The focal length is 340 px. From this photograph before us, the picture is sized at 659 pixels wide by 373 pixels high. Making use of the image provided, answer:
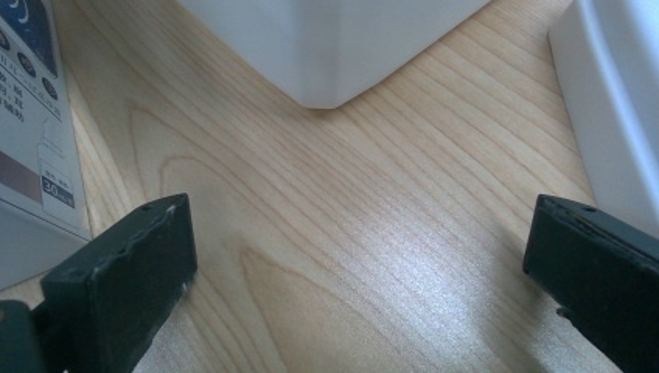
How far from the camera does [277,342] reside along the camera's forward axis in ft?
0.292

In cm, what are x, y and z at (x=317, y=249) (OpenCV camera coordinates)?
(-0.3, 1.9, 10.0)

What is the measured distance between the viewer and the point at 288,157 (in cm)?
11.4

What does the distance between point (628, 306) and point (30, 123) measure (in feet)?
0.476

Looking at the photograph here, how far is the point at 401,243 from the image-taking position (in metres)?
0.101

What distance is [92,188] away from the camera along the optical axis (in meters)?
0.109

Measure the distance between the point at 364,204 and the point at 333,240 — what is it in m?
0.015

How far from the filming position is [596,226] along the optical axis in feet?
0.213

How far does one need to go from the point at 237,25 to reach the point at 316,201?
0.205ft

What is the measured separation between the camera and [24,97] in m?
0.096

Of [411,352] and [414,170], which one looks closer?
[411,352]

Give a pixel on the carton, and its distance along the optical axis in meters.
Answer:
(36, 156), 0.091 meters

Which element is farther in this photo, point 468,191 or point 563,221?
point 468,191

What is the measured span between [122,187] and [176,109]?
0.034m

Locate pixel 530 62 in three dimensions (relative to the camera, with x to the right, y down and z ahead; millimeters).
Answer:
(80, -49, 132)

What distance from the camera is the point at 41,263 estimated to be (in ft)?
0.306

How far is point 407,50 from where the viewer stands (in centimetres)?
11.8

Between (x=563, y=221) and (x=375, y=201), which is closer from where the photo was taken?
(x=563, y=221)
